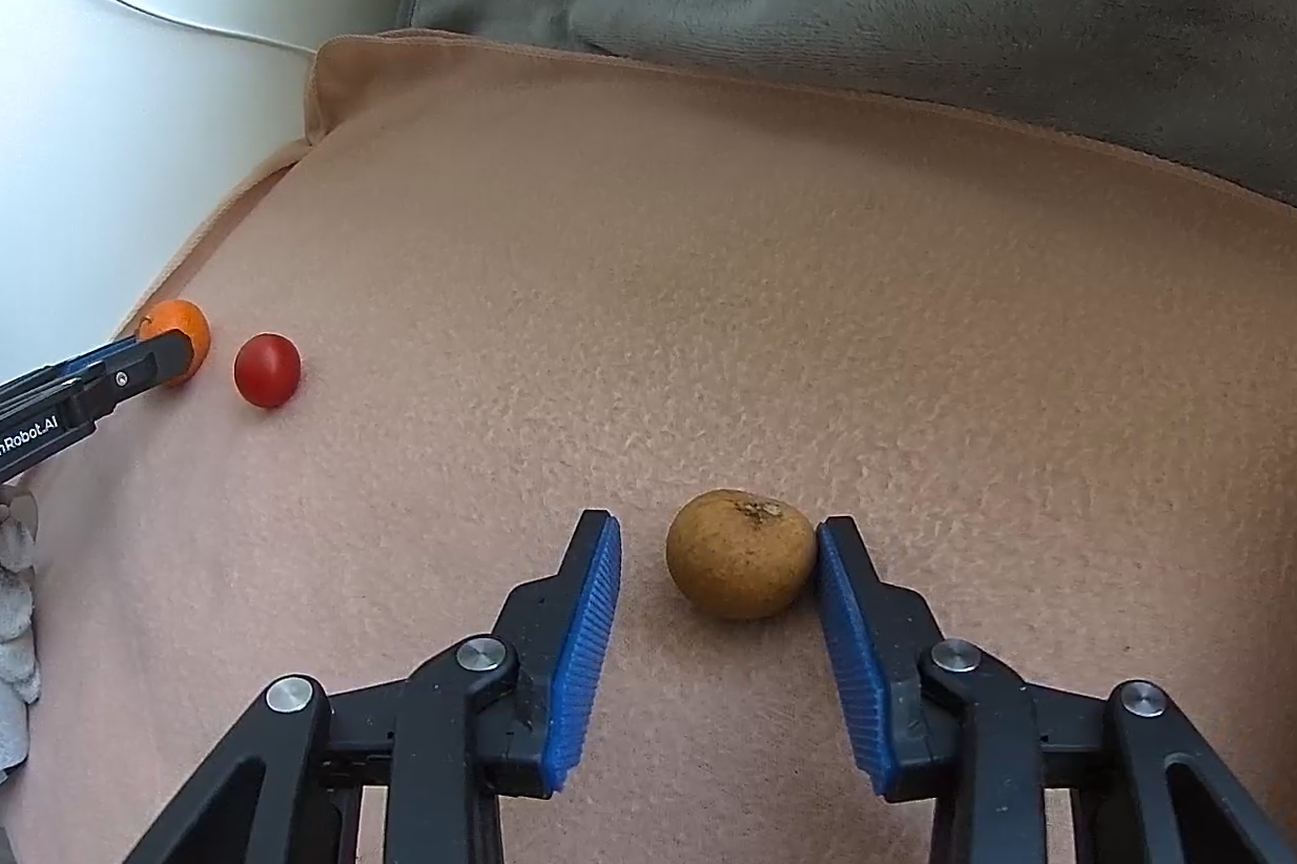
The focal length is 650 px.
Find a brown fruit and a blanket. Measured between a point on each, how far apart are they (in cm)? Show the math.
Brown fruit: pixel (740, 554), depth ≈ 10.9 cm
Blanket: pixel (811, 294), depth ≈ 16.5 cm
Offset in the image plane ≈ 5.5 cm
Depth offset = 16.5 - 10.9 = 5.6 cm
Total distance = sqrt(offset in the image plane^2 + depth offset^2) = sqrt(5.5^2 + 5.6^2) = 7.8 cm
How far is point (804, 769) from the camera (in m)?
0.100
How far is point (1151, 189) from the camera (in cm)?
15.1
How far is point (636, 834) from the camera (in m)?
0.097
